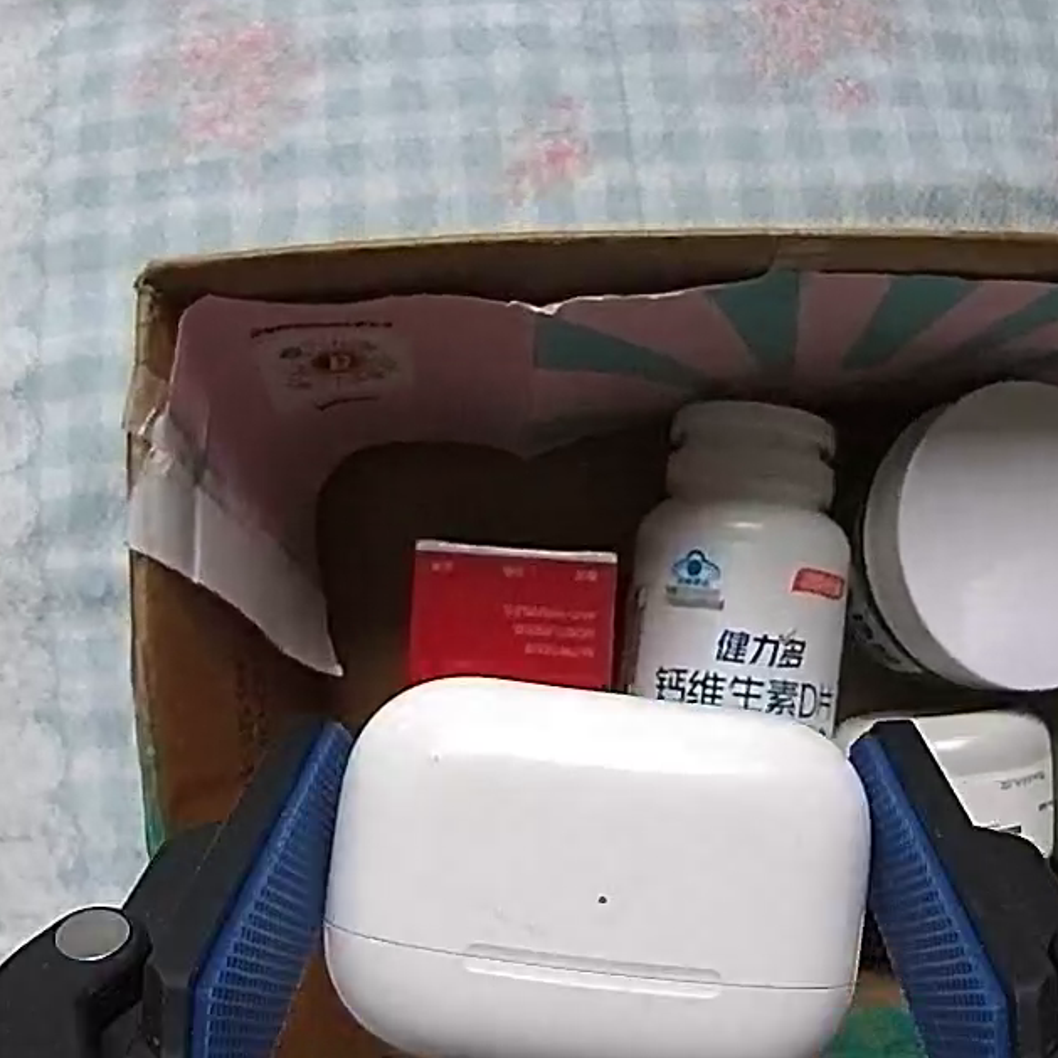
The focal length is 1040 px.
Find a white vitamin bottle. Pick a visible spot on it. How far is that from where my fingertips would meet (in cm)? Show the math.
Where the fingertips would meet: at (600, 748), depth ≈ 13.1 cm
White vitamin bottle: at (739, 566), depth ≈ 20.7 cm
Forward = object depth − fingertip depth = 20.7 − 13.1 = 7.6 cm
Right of the fingertips ≈ 2.8 cm
Down from the fingertips ≈ -1.7 cm
Straight-line distance = √(forward² + right² + down²) = √(7.6² + 2.8² + (-1.7)²) = 8.3 cm
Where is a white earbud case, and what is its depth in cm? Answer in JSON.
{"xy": [571, 885], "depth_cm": 9.7}
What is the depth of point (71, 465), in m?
0.235
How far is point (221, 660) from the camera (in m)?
0.166
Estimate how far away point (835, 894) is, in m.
0.099
